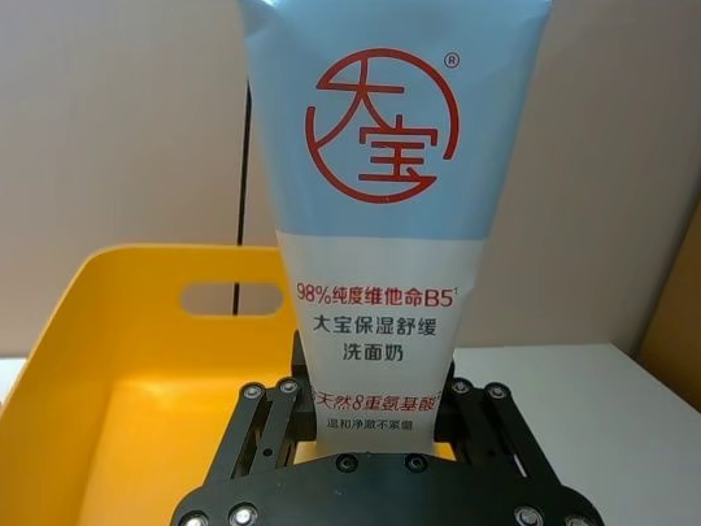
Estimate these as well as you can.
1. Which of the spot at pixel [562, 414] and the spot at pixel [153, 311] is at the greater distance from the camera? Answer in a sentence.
Of the spot at pixel [562, 414] and the spot at pixel [153, 311], the one farther from the camera is the spot at pixel [562, 414].
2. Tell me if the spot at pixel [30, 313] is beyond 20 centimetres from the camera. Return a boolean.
true
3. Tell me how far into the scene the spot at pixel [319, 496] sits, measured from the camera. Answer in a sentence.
Seen from the camera, the spot at pixel [319, 496] lies at a depth of 11.4 centimetres.
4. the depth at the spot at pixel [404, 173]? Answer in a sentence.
The spot at pixel [404, 173] has a depth from the camera of 10.1 centimetres.
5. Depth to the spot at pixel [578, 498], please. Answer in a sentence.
The photo places the spot at pixel [578, 498] at a depth of 11.5 centimetres.
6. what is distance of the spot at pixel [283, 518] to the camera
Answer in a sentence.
The distance between the lens and the spot at pixel [283, 518] is 11.0 centimetres.
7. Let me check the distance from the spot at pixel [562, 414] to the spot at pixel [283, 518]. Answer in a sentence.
The straight-line distance between the spot at pixel [562, 414] and the spot at pixel [283, 518] is 40.6 centimetres.
